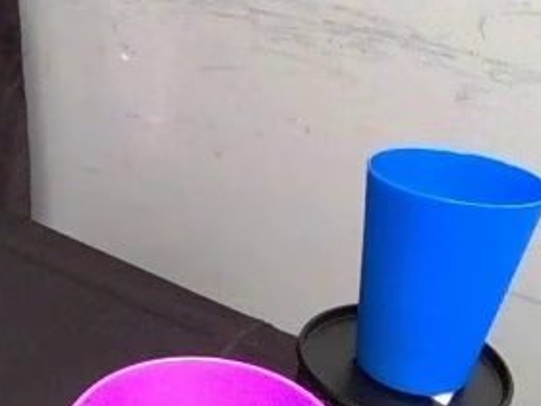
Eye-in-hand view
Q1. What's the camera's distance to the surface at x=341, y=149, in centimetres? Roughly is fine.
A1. 76

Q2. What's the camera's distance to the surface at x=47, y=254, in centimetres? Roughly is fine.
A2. 56

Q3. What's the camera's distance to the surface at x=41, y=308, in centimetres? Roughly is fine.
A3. 49

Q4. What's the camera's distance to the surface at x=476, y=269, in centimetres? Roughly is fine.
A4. 27

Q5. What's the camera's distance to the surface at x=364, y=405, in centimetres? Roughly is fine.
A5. 29

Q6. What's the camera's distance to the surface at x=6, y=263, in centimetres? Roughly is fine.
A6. 54

